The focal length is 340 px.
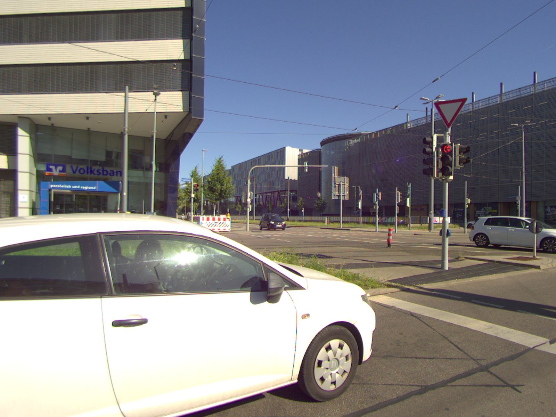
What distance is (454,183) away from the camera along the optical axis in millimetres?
69598

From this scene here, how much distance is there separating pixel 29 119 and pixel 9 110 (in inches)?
72.4

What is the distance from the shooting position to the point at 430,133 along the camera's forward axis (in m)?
8.92

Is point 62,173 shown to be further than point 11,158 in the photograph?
Yes

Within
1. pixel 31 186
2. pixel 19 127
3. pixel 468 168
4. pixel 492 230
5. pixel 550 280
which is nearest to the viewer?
pixel 550 280

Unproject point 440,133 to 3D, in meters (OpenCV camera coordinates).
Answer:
(4.34, -1.94, 9.17)

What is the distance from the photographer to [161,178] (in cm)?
3435

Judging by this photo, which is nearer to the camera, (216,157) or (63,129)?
(63,129)

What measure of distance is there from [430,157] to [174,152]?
2622 centimetres

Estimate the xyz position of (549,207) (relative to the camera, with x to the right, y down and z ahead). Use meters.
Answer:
(43.89, -0.21, 55.11)

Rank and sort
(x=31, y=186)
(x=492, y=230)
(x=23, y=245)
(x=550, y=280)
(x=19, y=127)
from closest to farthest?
1. (x=23, y=245)
2. (x=550, y=280)
3. (x=492, y=230)
4. (x=19, y=127)
5. (x=31, y=186)

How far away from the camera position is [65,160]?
29.9 metres

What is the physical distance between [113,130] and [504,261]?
105 ft

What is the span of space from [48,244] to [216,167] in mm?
34943

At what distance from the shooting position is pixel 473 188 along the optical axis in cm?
6577

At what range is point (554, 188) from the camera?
53940 mm

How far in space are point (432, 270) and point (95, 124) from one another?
98.8 feet

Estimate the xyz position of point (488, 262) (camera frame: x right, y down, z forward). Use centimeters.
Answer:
(592, 148, 960)

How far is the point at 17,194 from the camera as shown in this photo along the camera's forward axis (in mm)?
26982

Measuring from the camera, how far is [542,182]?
5575cm

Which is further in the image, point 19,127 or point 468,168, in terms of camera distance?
point 468,168

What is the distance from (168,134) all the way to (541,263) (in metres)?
30.5

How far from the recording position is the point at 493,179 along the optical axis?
6270cm
